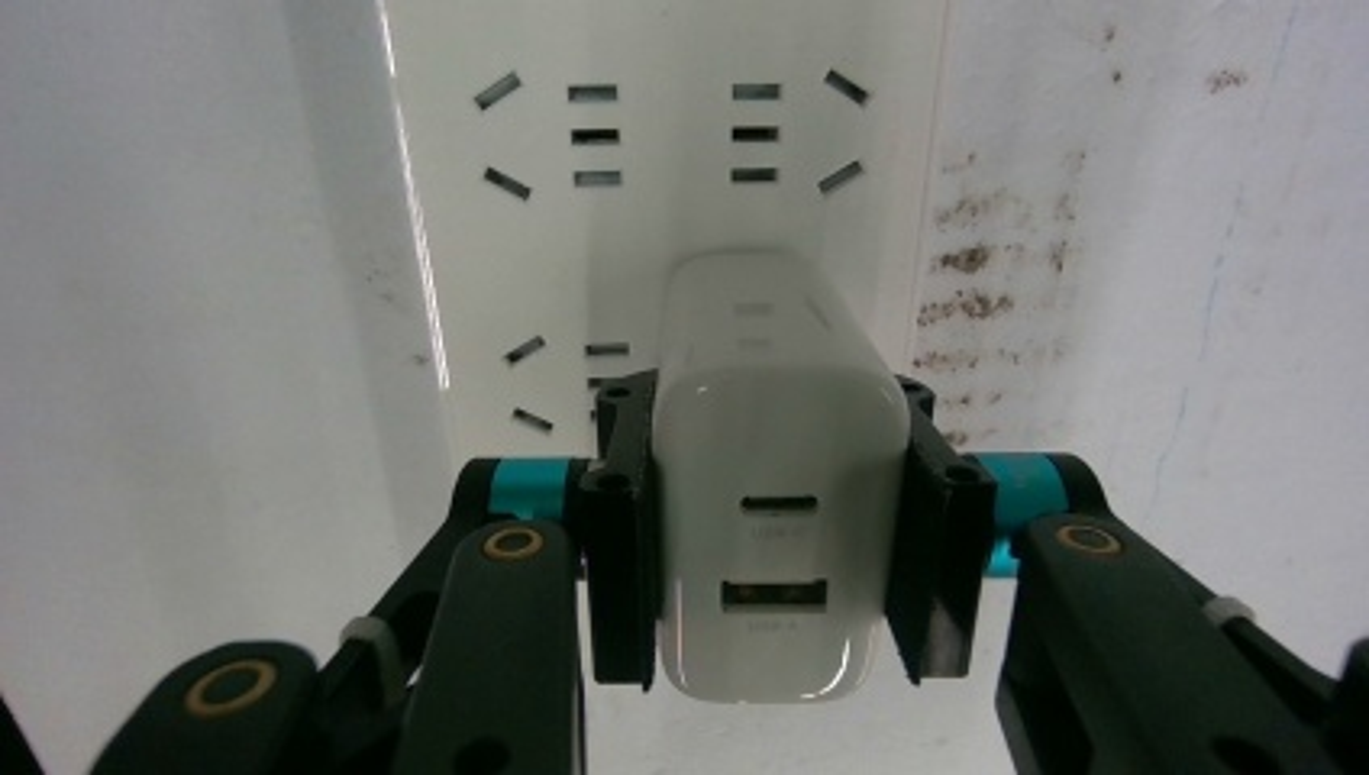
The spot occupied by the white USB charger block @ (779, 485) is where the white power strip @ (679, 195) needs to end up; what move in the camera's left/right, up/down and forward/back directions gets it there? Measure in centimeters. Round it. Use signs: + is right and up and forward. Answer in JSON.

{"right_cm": 1, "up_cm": -4, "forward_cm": -3}

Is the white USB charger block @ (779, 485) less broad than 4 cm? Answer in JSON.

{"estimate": true}

